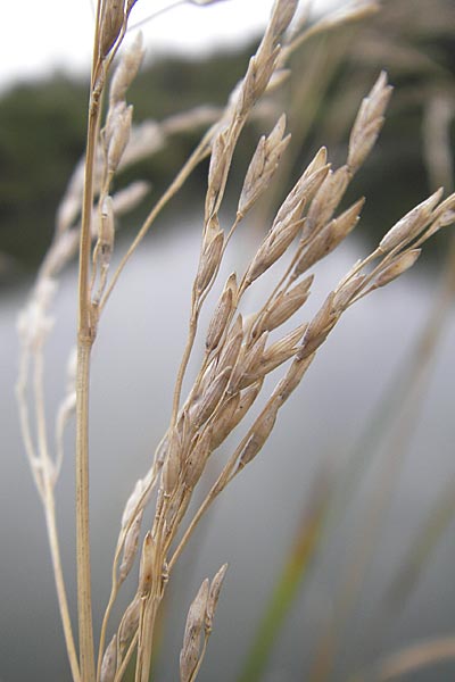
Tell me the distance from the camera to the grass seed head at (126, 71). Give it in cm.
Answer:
I'd estimate 8.0 cm.
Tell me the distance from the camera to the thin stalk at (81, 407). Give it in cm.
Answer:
I'd estimate 7.0 cm.
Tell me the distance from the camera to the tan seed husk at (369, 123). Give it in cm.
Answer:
I'd estimate 7.6 cm.
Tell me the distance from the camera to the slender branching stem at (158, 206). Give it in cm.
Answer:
I'd estimate 7.9 cm.
